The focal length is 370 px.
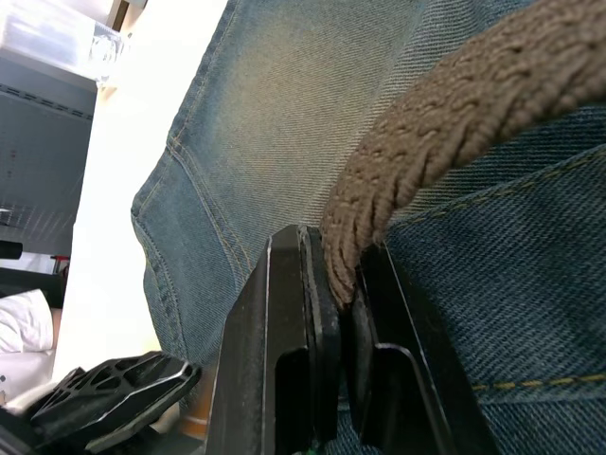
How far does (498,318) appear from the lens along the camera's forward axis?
77 millimetres

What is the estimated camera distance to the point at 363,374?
0.194 ft

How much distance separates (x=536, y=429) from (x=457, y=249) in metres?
0.037

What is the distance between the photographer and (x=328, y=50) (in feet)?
0.476

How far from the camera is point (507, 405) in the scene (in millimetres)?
74

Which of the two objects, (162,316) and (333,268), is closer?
(333,268)

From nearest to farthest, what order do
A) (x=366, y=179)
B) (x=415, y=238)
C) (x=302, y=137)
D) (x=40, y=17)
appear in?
(x=366, y=179), (x=415, y=238), (x=302, y=137), (x=40, y=17)

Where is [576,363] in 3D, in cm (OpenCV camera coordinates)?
(5.1, 2.6, 6.9)

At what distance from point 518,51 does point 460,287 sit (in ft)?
0.159

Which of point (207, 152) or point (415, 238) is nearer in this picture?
point (415, 238)

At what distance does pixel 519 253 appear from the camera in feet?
0.257

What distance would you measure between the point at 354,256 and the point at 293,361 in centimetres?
2.1

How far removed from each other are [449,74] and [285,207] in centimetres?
8.2

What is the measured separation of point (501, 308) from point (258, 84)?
15.3cm

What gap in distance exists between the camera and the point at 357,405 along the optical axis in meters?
0.063

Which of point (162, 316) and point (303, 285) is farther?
point (162, 316)

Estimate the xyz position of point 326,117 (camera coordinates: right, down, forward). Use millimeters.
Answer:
(8, -39, 135)

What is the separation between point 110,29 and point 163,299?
0.415 meters

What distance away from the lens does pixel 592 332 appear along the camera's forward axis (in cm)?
6.9

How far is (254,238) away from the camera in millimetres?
145

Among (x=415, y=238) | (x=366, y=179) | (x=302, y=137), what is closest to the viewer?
(x=366, y=179)

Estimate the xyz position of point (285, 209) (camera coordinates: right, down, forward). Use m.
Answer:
(-0.007, -0.006, 0.136)

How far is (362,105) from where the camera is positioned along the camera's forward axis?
12.1 centimetres
